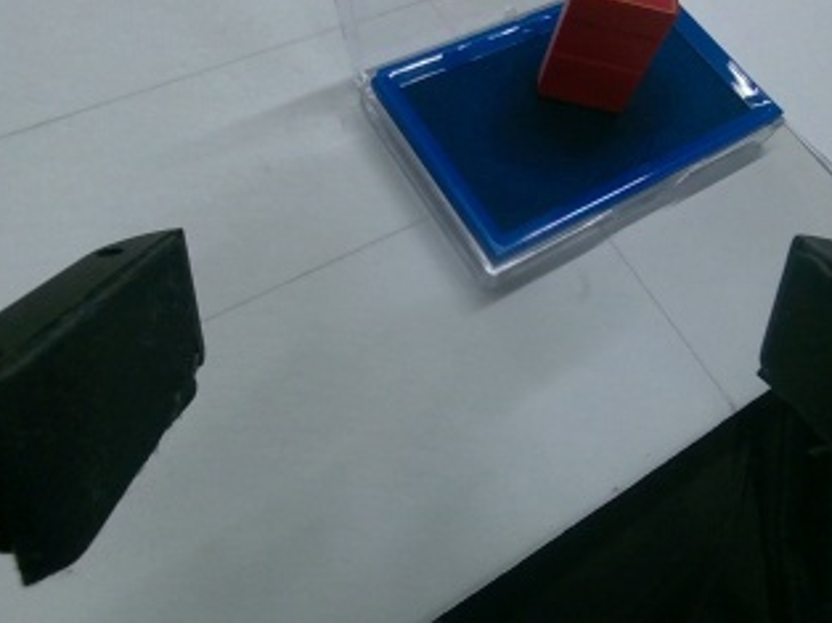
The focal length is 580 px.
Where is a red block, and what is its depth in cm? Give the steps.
Location: (616, 19)
Endpoints: (557, 24), (649, 58)
Apparent size = √((649 - 557)² + (58 - 24)²) = 98 px
True size ≈ 3.2 cm
Distance = focal length · true size / apparent size = 580 · 3.2 / 98 = 18.9 cm
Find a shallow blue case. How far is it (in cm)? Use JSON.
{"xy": [539, 165], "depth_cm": 19.5}
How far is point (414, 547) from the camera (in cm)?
15.8
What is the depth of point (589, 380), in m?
0.183
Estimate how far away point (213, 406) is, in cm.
16.7
